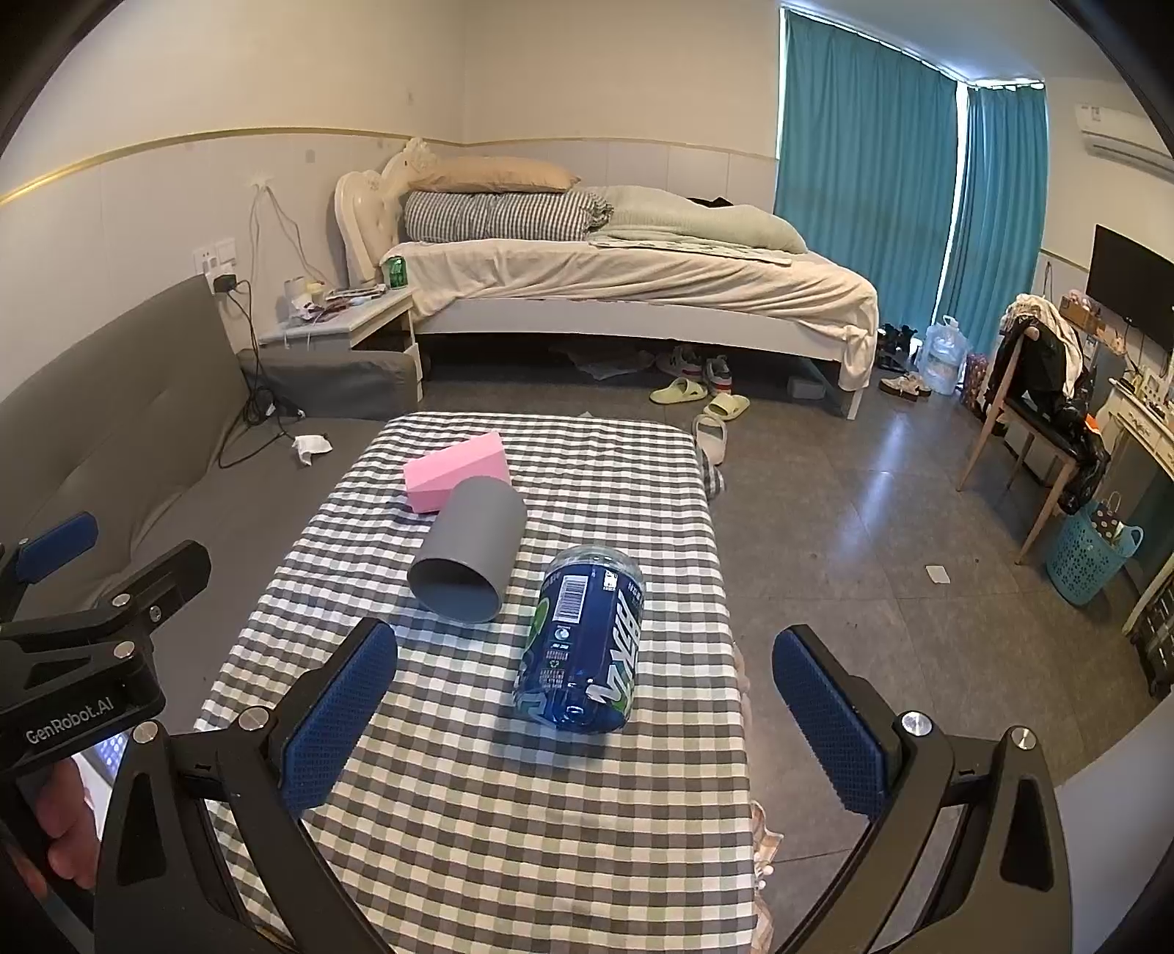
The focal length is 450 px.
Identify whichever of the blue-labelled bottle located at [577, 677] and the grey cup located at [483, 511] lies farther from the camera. The grey cup.
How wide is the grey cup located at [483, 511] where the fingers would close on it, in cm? 6.6 centimetres.
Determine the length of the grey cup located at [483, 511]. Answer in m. 0.115 metres.
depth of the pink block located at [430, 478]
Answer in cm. 39.4 centimetres.
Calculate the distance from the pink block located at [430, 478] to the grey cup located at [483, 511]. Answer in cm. 9.4 centimetres.
